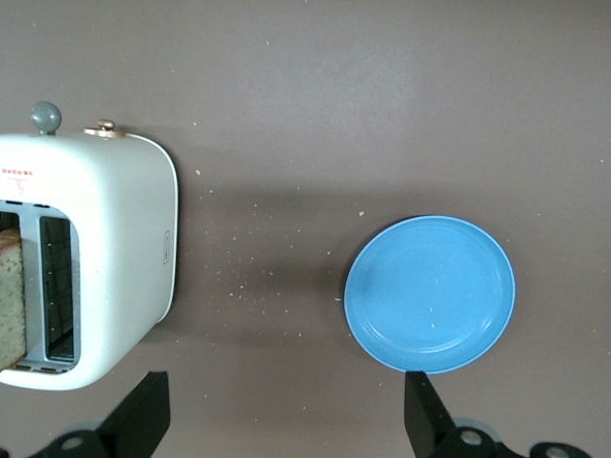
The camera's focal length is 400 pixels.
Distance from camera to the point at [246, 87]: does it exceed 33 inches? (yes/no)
No.

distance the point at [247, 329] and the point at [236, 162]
Roughly 8.3 inches.

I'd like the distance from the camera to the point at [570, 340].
Roughly 19.4 inches.

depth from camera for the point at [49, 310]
Roughly 13.7 inches.

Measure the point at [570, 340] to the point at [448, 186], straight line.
Roughly 10.1 inches.

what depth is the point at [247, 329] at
Roughly 20.0 inches.

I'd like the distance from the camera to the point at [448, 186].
Roughly 17.9 inches.

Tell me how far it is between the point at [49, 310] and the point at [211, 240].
Roughly 7.2 inches.

